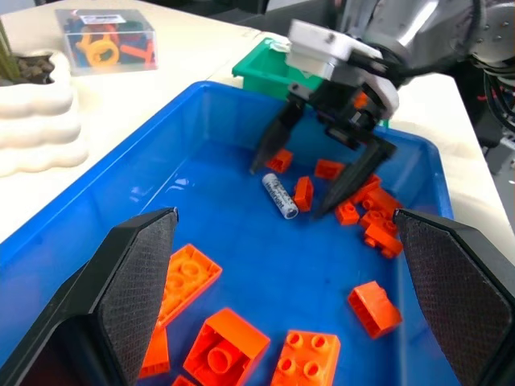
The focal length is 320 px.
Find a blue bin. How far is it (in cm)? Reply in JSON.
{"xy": [202, 105], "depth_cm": 31.2}
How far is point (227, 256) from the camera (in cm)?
23.1
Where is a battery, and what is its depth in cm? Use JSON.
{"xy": [279, 195], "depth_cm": 26.6}
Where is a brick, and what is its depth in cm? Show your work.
Location: (303, 194)
Endpoints: (300, 211), (305, 176)
Size in the image = sqrt((305 - 300)**2 + (211 - 176)**2) = 35 px
Real size ~ 3.2 cm
Distance = focal length * real size / size in the image = 320 * 3.2 / 35 = 29.3 cm
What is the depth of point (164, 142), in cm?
26.1
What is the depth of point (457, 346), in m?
0.070
